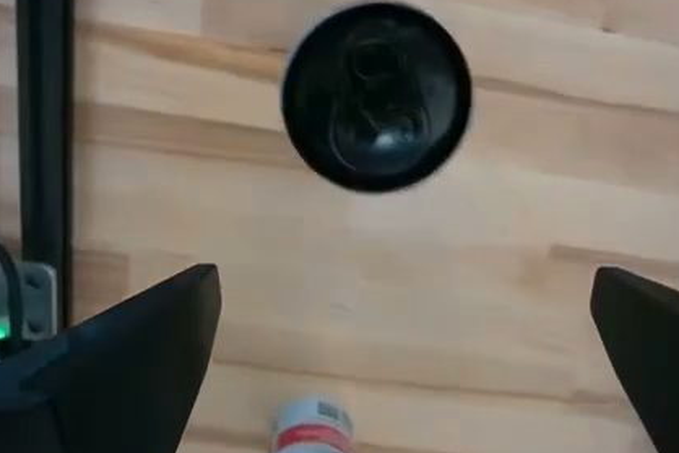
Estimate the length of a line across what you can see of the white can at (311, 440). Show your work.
True size: about 5.0 cm
Endpoints: (273, 440), (351, 440)
Size in the image = 351 - 273 = 78 px
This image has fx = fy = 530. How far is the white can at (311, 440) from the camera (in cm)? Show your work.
Distance = focal length * true size / size in the image = 530 * 5.0 / 78 = 34.0 cm
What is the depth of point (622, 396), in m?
0.383
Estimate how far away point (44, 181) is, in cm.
30.3
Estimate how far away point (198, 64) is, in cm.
30.1
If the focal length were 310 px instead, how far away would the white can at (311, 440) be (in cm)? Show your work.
Distance = focal length * true size / size in the image = 310 * 5.0 / 78 = 19.9 cm
